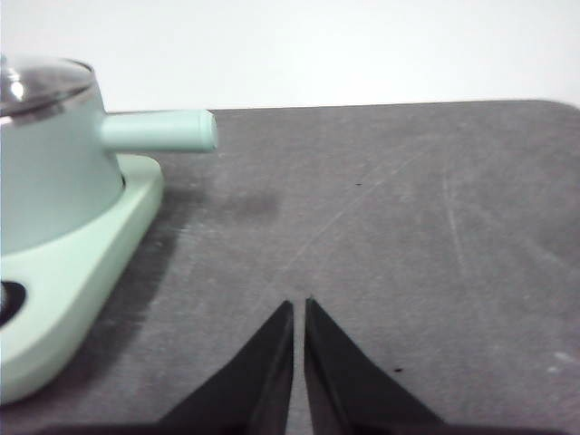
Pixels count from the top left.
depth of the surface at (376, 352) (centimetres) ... 25.8
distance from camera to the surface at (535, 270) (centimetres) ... 31.7
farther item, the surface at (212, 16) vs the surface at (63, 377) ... surface at (212, 16)
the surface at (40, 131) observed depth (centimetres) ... 25.3
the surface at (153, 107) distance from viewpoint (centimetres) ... 70.3
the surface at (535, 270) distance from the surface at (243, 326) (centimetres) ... 22.6
